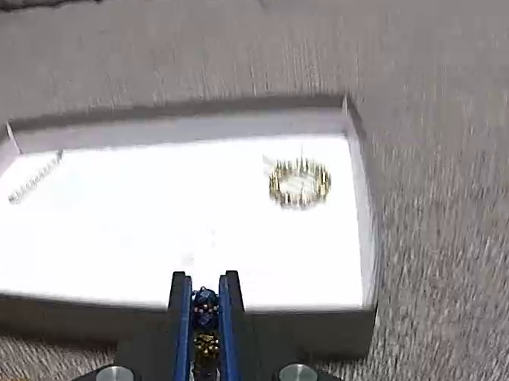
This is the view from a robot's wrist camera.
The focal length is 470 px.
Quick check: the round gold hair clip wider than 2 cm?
Yes.

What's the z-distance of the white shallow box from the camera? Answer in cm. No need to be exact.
30

